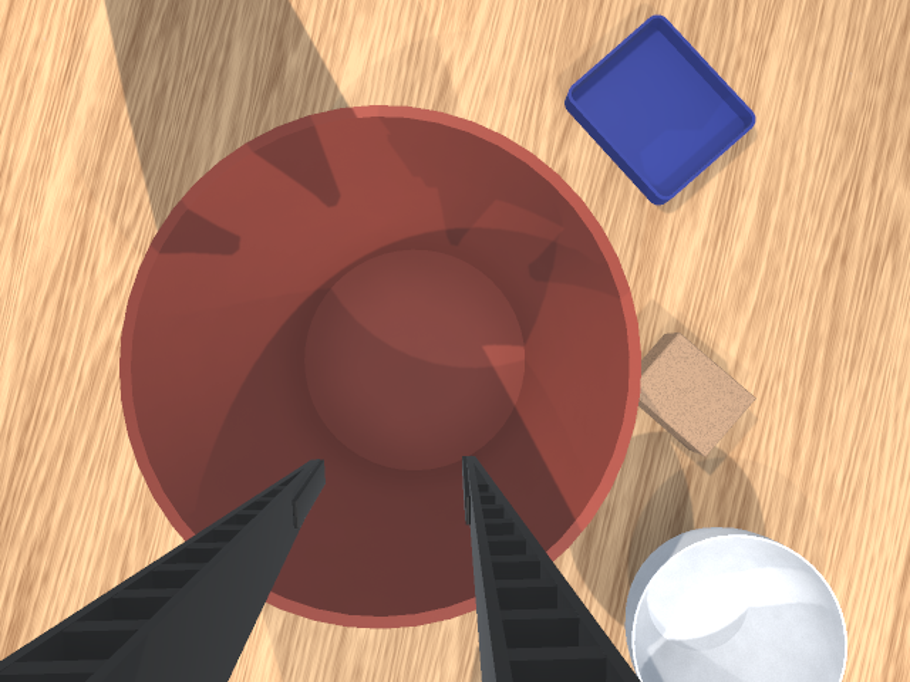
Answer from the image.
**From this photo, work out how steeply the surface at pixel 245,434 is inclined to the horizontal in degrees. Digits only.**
81

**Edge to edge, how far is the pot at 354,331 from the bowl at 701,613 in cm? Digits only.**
9.1

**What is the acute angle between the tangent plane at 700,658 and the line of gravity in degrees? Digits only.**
52

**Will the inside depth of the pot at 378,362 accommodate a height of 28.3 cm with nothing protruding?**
no

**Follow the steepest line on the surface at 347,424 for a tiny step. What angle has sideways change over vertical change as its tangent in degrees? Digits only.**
90

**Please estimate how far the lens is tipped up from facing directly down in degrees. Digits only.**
2

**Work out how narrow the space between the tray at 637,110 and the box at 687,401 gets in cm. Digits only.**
8.6

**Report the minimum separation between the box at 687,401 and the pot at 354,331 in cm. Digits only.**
5.3

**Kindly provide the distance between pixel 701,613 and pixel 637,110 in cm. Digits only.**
32.9

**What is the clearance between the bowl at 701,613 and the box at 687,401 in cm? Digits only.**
4.0

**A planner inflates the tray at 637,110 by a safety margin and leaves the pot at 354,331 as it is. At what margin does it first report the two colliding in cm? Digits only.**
10.6

